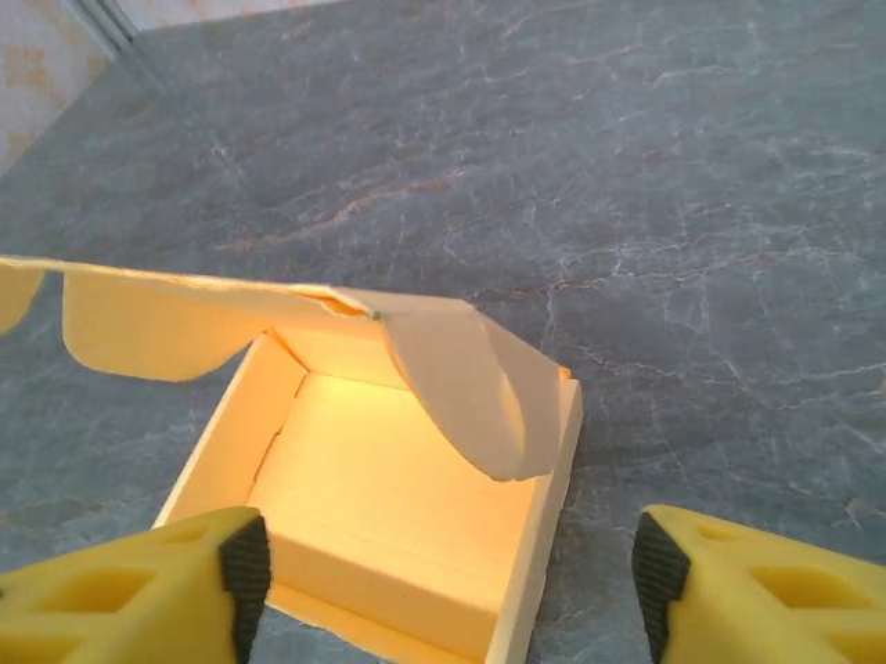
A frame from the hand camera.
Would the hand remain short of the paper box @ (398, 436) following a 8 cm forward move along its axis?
yes
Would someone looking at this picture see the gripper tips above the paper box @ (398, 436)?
No.
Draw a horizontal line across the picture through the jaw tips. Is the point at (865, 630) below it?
Yes.
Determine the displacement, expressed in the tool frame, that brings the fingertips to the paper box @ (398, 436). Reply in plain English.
The gripper should go 2.4 cm to the left, 8.4 cm down and 13.7 cm forward.
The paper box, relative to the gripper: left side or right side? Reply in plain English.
Confirmed: left.
